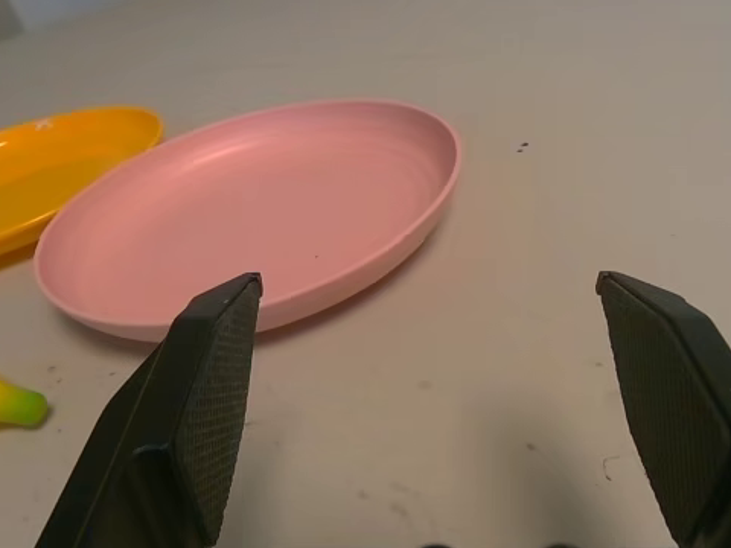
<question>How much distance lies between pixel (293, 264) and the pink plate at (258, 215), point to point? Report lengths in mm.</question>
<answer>Roughly 52 millimeters.</answer>
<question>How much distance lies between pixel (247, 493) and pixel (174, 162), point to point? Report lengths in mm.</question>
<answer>Roughly 224 millimeters.</answer>
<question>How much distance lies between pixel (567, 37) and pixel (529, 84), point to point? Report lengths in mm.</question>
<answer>Roughly 84 millimeters.</answer>
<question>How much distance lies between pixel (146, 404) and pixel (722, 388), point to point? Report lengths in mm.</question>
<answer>Roughly 82 millimeters.</answer>
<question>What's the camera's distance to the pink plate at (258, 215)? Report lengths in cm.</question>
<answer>Roughly 29.5 centimeters.</answer>
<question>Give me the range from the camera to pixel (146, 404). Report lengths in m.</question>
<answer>Roughly 0.088 meters.</answer>
